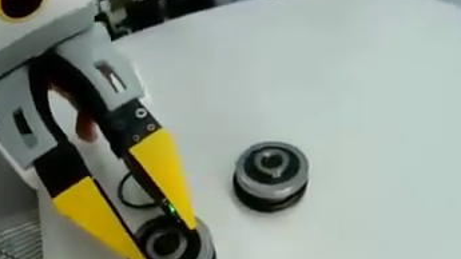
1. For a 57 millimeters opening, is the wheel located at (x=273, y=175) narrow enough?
yes
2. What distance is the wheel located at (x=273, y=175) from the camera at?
5.7 inches
